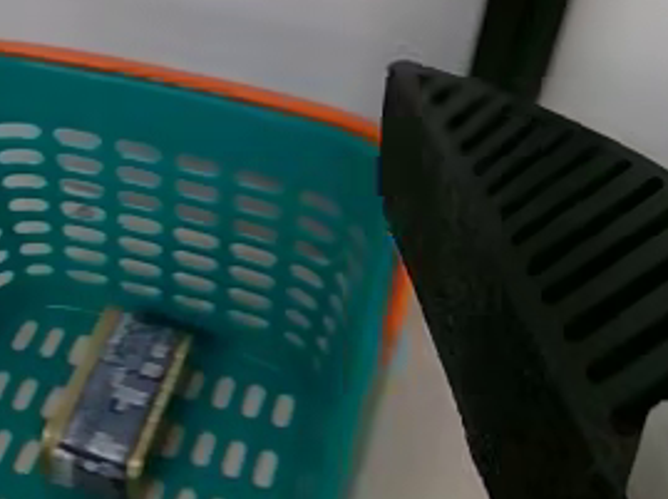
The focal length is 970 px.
Quick one: depth of the can at (122,393)?
about 511 mm
Find which of pixel (165,207) and pixel (656,229) lies farther from the camera.
pixel (165,207)
What's nearer the camera in this picture, pixel (242,103) or pixel (130,261)?
pixel (242,103)
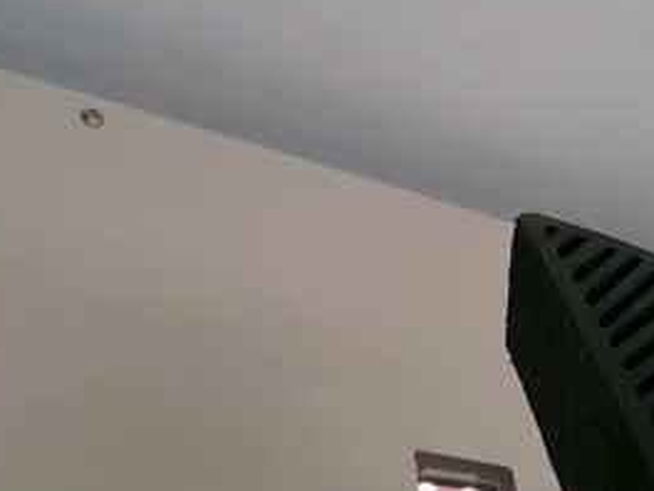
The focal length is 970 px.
Quick one: depth of pixel (325,236)?
about 579 mm
Find which of pixel (308,385) and pixel (640,8) lies farther from the camera.
pixel (640,8)
What's nearer the camera in this picture, pixel (58,207) or pixel (637,172)?
pixel (58,207)
